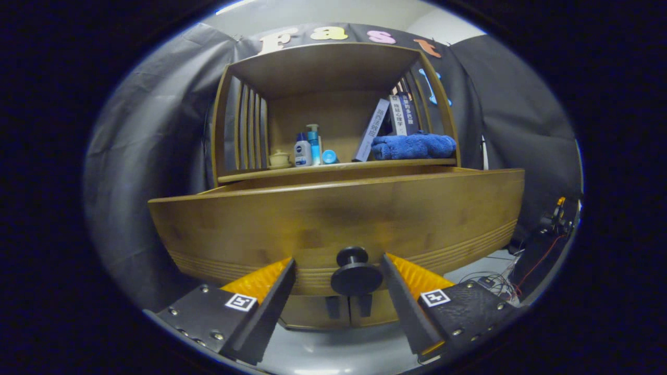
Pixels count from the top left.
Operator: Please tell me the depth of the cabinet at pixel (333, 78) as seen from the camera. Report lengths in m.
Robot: 0.481 meters
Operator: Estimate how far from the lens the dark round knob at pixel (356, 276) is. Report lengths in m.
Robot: 0.112 meters
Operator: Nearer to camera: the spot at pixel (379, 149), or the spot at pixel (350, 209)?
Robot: the spot at pixel (350, 209)
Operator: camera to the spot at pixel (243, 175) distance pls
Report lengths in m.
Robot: 0.315 meters
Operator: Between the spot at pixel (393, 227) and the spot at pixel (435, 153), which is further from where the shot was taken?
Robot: the spot at pixel (435, 153)
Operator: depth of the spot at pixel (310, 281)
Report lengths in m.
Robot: 0.143 meters
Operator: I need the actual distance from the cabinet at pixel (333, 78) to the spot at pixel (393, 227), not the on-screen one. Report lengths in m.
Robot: 0.622 meters
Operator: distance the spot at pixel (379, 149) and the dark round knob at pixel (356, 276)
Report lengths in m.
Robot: 0.309 meters
